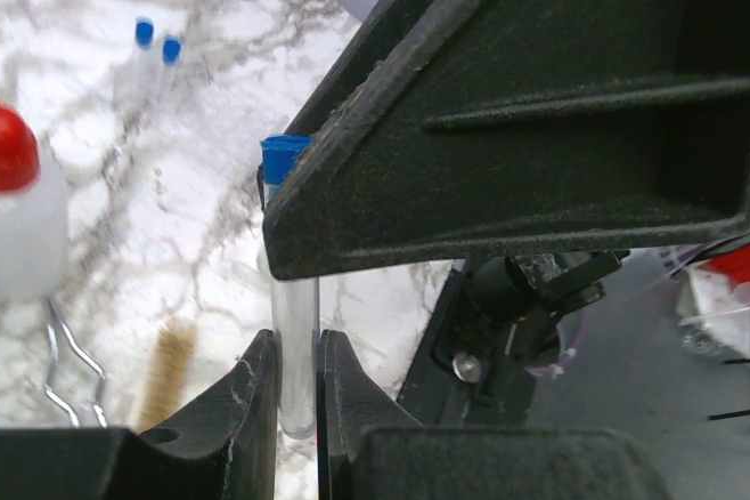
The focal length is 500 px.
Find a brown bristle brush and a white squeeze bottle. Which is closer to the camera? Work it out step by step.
Brown bristle brush: pixel (164, 385), depth ≈ 34.5 cm
White squeeze bottle: pixel (2, 188), depth ≈ 24.0 cm
Compare the depths: 24.0 < 34.5
Closer to the camera: white squeeze bottle
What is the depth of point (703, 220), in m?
0.080
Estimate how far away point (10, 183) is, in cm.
23.9
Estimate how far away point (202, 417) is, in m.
0.083
